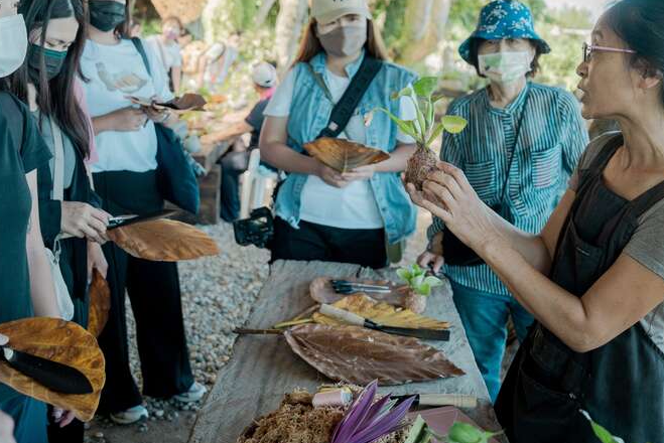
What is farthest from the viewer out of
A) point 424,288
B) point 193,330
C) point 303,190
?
point 193,330

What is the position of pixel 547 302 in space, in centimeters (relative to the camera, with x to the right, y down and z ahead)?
(50, 19, 162)

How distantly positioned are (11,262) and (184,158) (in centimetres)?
163

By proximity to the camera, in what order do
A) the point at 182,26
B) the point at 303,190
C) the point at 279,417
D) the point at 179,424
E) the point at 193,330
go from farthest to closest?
the point at 182,26
the point at 193,330
the point at 179,424
the point at 303,190
the point at 279,417

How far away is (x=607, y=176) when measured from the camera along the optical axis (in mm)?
1799

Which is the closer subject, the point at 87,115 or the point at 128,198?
the point at 87,115

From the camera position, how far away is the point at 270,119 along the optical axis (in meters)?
3.06

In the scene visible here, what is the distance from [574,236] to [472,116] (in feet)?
3.90

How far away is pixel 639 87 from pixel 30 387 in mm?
1447

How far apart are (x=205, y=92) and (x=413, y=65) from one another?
437 centimetres

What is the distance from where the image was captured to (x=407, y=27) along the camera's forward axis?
11.0 m

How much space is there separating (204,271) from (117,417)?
2.45 meters

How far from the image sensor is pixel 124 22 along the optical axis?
3.16 m

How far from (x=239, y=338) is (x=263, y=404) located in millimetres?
350

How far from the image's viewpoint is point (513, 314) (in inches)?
113

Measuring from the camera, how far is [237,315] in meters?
5.08

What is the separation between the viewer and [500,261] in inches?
66.2

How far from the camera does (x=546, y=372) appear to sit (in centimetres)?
178

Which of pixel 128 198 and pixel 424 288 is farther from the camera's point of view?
pixel 128 198

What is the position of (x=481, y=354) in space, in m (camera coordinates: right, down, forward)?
(0.61, 0.55, 2.91)

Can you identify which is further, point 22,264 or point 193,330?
point 193,330

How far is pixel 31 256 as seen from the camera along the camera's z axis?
194 cm

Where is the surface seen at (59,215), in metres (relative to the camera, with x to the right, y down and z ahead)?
(-0.81, -0.02, 2.21)
